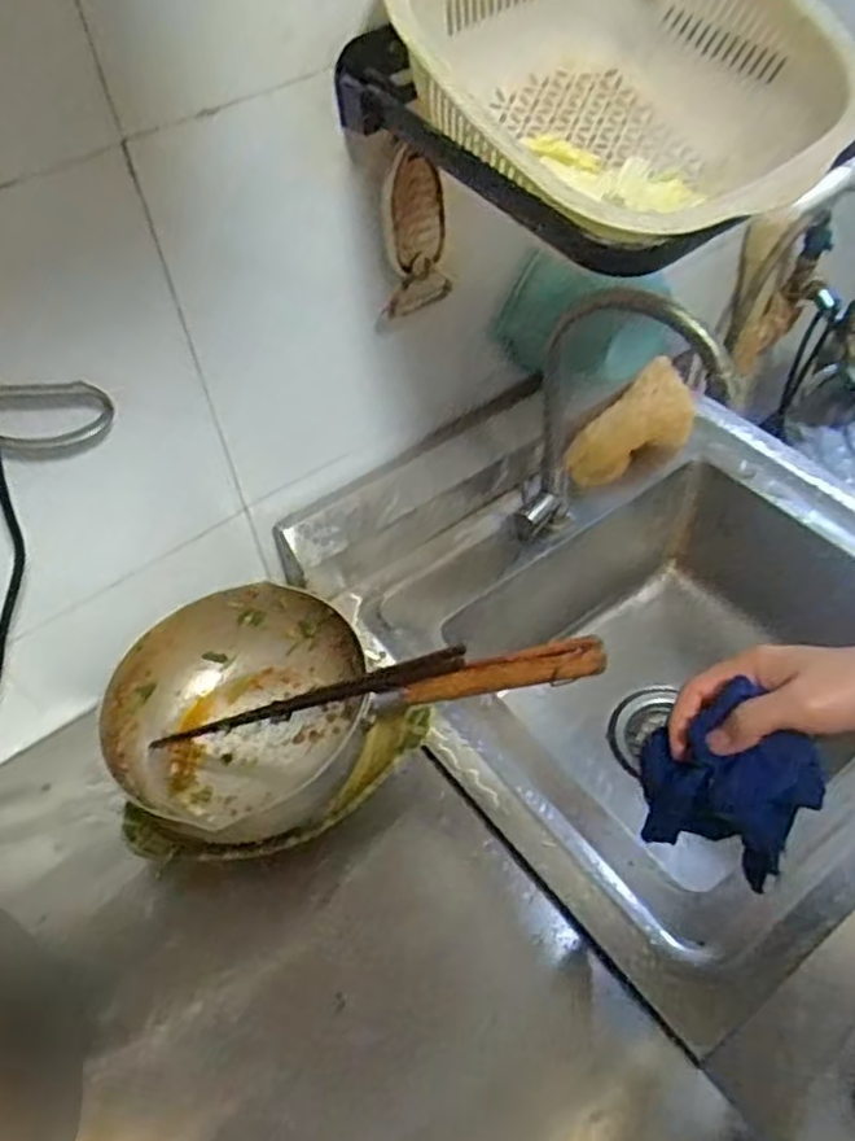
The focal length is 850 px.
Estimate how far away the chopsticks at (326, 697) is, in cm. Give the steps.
Opposite edges: (153, 749), (466, 653)
Actual size ≈ 24.5 cm
Size in pixels = √((466 - 153)² + (749 - 653)²) = 327 px
Distance from the camera = focal length · actual size / size in pixels = 850 · 24.5 / 327 = 63.7 cm
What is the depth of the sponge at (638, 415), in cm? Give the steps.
Opposite edges: (577, 489), (686, 384)
Actual size ≈ 15.5 cm
Size in pixels = √((686 - 577)² + (489 - 384)²) = 151 px
Distance from the camera = focal length · actual size / size in pixels = 850 · 15.5 / 151 = 87.3 cm
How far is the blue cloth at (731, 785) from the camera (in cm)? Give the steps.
Opposite edges: (751, 681), (646, 843)
Actual size ≈ 11.3 cm
Size in pixels = √((751 - 646)² + (843 - 681)²) = 193 px
Distance from the camera = focal length · actual size / size in pixels = 850 · 11.3 / 193 = 49.8 cm
